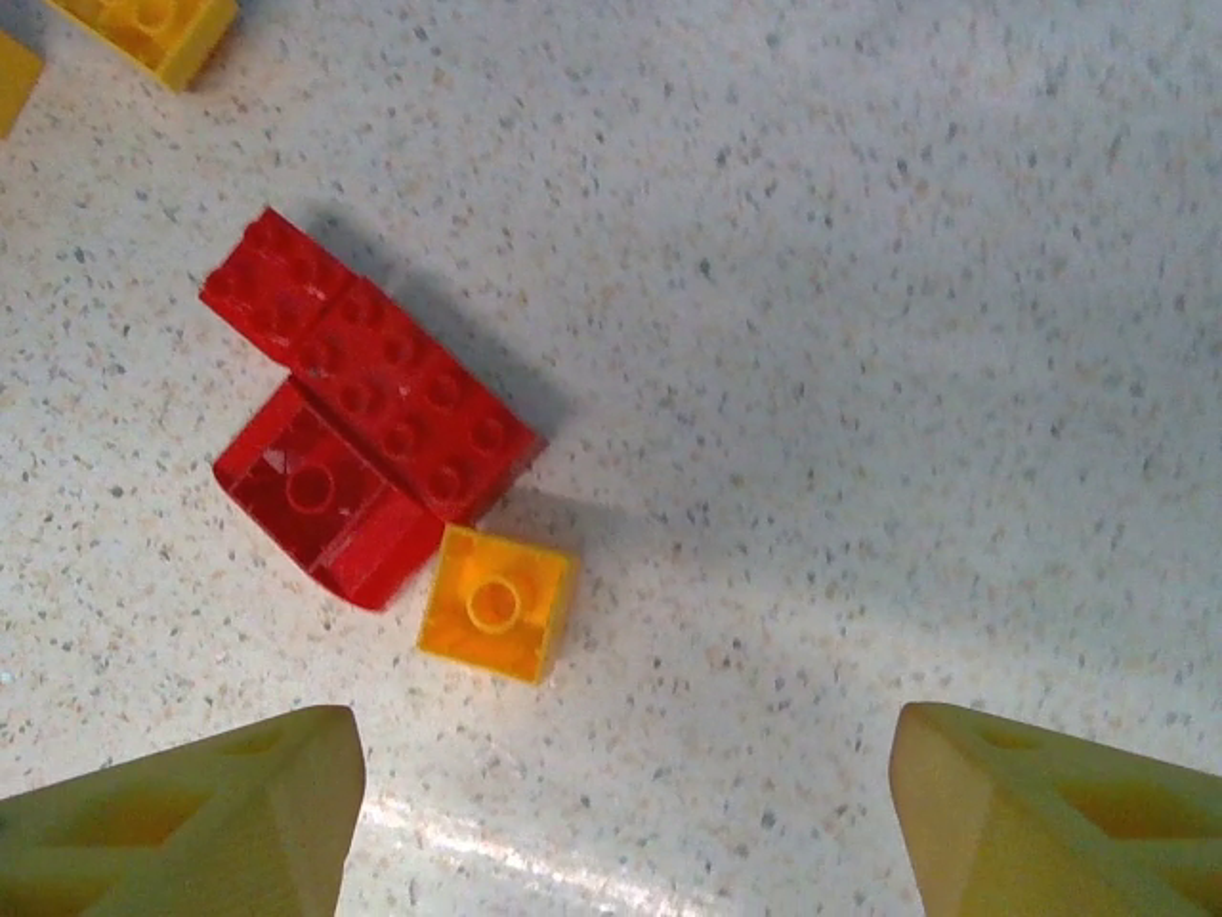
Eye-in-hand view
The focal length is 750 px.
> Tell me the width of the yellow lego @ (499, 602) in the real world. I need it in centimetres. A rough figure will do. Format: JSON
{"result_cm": 3}
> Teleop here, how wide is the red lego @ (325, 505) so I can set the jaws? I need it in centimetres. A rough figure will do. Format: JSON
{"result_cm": 3}
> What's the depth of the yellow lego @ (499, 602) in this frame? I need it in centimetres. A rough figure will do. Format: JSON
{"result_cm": 18}
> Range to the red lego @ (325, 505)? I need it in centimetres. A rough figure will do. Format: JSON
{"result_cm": 19}
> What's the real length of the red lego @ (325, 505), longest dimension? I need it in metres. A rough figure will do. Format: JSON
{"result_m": 0.06}
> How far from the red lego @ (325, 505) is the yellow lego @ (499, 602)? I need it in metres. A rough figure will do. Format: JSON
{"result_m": 0.05}
